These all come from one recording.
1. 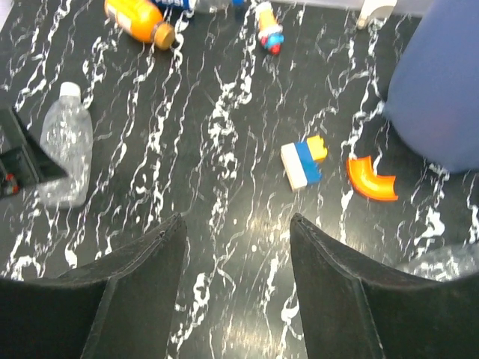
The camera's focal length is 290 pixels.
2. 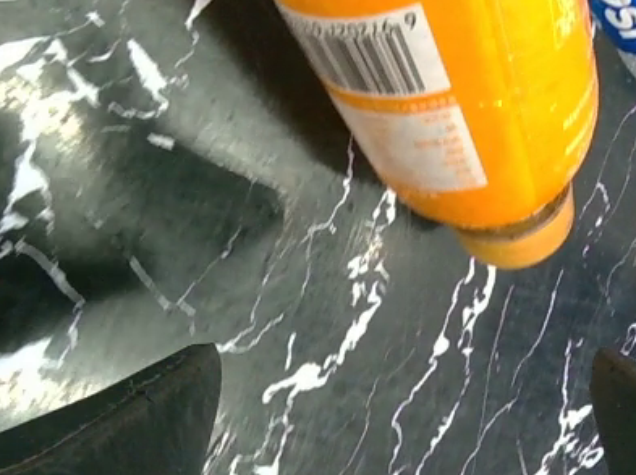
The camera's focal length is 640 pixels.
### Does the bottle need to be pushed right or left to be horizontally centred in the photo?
left

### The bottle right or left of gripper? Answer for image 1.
left

